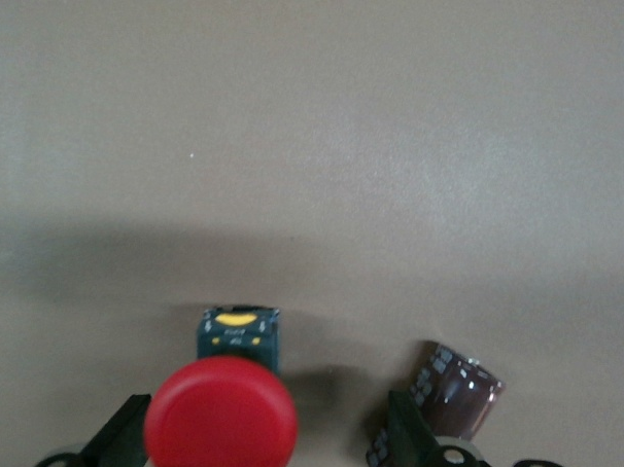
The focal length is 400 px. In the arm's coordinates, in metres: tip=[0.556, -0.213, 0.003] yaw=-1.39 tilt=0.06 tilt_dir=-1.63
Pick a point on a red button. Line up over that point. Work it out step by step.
Red button: at (220, 425)
Where the gripper would land: (272, 389)
Gap right in the image ≈ -0.011 m
Gap up in the image ≈ 0.026 m (as if seen from straight overhead; perspective puts the point's pixel below the landing spot)
Image right, in the arm's axes = (cos(yaw), sin(yaw)) = (cos(-1.39), sin(-1.39)) = (0.180, -0.984)
Image up, in the arm's axes = (-sin(yaw), cos(yaw)) = (0.984, 0.180)
Move = gap right × image right + gap up × image up = -0.011 × (0.180, -0.984) + 0.026 × (0.984, 0.180) = (0.024, 0.016) m
Target = tip + move = (0.556, -0.213) + (0.024, 0.016) = (0.580, -0.197) m
Length of the move = √(0.024² + 0.016²) = 0.029 m
Already lined up (within 0.02 m)? 0.029 ≥ 0.02, so no
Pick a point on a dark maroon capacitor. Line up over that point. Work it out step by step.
Dark maroon capacitor: at (459, 386)
Where the gripper would land: (272, 389)
Gap right in the image ≈ 0.075 m
Gap up in the image ≈ 0.008 m
Image right, in the arm's axes = (cos(yaw), sin(yaw)) = (cos(-1.39), sin(-1.39)) = (0.180, -0.984)
Image up, in the arm's axes = (-sin(yaw), cos(yaw)) = (0.984, 0.180)
Move = gap right × image right + gap up × image up = 0.075 × (0.180, -0.984) + 0.008 × (0.984, 0.180) = (0.021, -0.072) m
Target = tip + move = (0.556, -0.213) + (0.021, -0.072) = (0.577, -0.285) m
Length of the move = √(0.021² + (-0.072)²) = 0.075 m
Already lined up (within 0.02 m)? 0.075 ≥ 0.02, so no
